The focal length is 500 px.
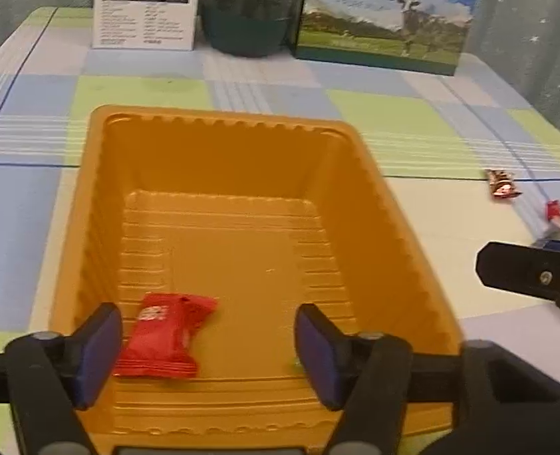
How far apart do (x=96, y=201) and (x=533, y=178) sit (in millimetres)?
493

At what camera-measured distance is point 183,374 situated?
264 millimetres

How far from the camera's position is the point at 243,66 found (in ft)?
2.007

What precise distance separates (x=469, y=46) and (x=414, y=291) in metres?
0.812

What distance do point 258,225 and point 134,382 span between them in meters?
0.166

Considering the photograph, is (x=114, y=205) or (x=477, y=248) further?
(x=477, y=248)

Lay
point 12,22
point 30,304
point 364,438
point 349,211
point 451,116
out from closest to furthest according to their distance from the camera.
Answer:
point 364,438 < point 30,304 < point 349,211 < point 451,116 < point 12,22

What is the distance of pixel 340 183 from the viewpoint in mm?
395

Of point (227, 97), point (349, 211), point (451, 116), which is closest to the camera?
point (349, 211)

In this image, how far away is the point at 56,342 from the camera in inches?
3.77

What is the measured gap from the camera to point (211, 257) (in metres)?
0.356

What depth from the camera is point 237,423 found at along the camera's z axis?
0.265 metres

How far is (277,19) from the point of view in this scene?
61.6 centimetres

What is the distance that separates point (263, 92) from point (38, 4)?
483mm

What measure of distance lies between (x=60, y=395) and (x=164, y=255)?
0.278 m

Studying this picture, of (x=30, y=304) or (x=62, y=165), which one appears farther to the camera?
(x=62, y=165)

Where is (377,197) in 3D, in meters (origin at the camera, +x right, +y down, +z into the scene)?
(0.069, -0.020, 0.348)

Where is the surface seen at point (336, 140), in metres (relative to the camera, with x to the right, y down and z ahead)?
(0.047, -0.070, 0.402)

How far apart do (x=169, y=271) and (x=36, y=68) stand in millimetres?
351

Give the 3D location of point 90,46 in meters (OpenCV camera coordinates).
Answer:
(-0.241, -0.233, 0.579)

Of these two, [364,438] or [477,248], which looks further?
[477,248]

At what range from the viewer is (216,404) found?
0.891 feet

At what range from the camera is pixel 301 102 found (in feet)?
1.843
